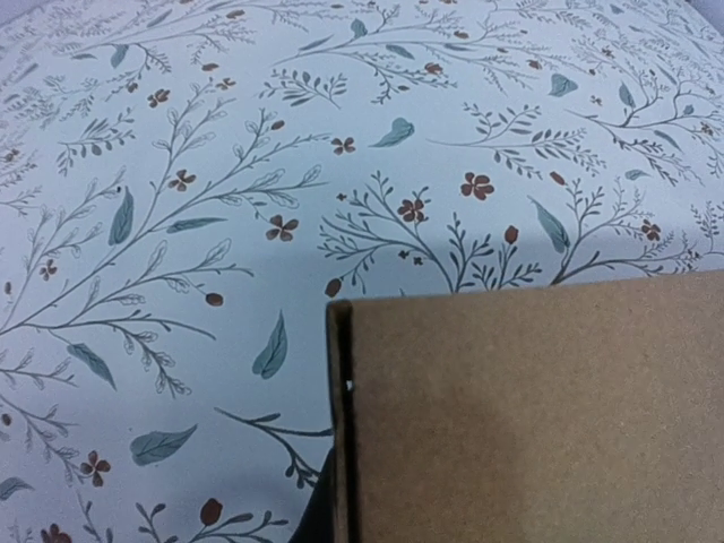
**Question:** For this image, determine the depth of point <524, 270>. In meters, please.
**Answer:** Around 0.158 m.

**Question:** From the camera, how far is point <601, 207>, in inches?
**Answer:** I'd estimate 6.8 in.

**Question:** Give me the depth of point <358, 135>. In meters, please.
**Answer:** Somewhere near 0.189 m.

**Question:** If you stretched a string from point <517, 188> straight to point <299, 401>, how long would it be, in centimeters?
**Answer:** Estimated: 14.0 cm.

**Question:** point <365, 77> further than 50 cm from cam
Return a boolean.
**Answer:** false

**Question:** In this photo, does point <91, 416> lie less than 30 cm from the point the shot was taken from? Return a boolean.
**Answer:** true

